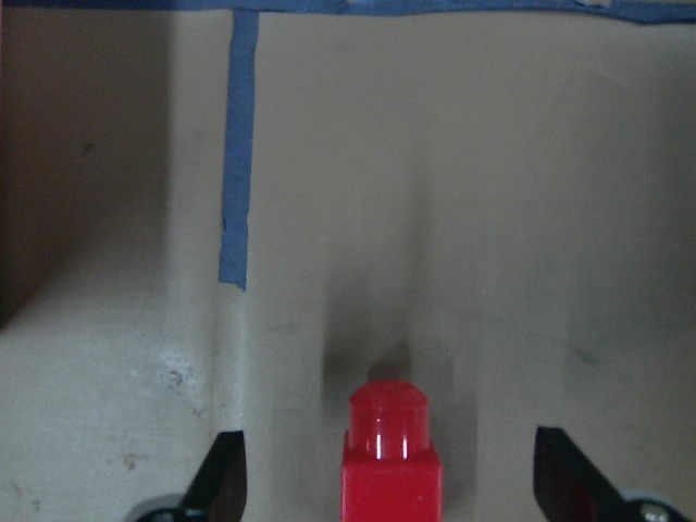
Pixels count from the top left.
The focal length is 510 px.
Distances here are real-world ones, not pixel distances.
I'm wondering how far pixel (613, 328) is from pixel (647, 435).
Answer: That's roughly 42 mm.
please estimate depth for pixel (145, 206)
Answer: I'd say 186 mm.
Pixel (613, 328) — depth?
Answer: Looks like 185 mm.
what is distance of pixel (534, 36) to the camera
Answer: It's roughly 182 mm from the lens.
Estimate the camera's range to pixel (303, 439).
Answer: That's 188 mm.
